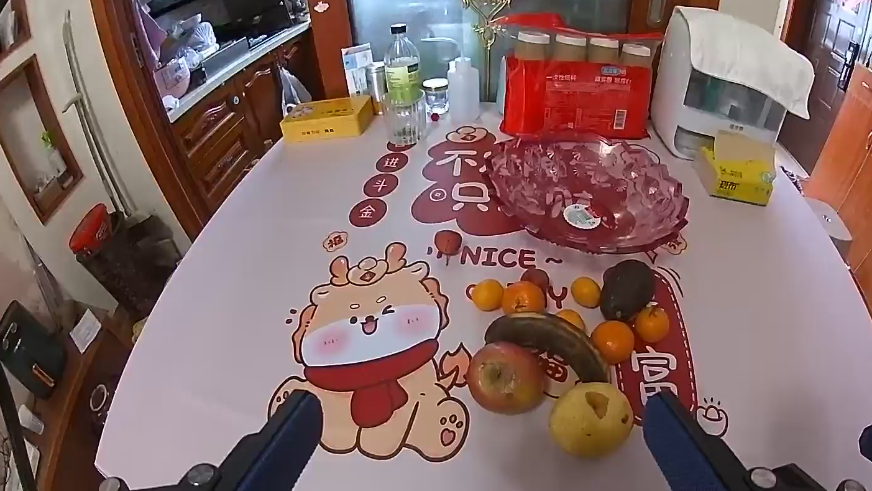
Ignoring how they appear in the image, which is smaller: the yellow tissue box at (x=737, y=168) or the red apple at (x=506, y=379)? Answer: red apple
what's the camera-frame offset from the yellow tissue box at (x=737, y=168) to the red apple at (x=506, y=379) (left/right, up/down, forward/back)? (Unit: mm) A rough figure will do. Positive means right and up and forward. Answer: -433, -285, -221
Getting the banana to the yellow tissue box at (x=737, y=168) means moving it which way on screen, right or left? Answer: right
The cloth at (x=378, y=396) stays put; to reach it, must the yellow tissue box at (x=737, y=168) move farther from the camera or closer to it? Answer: closer
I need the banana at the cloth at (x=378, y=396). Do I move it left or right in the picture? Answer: left
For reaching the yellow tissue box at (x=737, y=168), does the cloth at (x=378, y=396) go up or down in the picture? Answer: up
